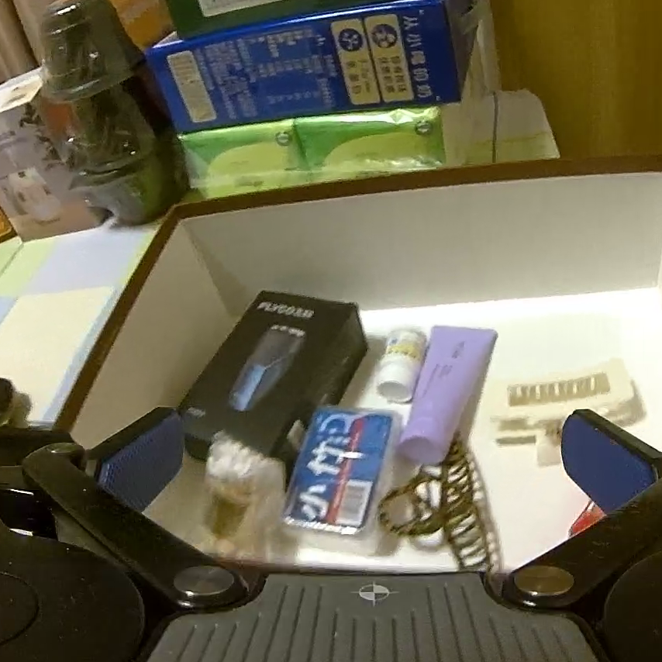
Question: Suppose the purple tube @ x=448, y=389 is pushed on its left side, camera view. Does it slide toward the blue pack @ x=343, y=470?
Answer: no

Question: In 'from the camera, the purple tube @ x=448, y=389 is on the ___ of the blue pack @ x=343, y=470', which option is incorrect, left or right?
Answer: left

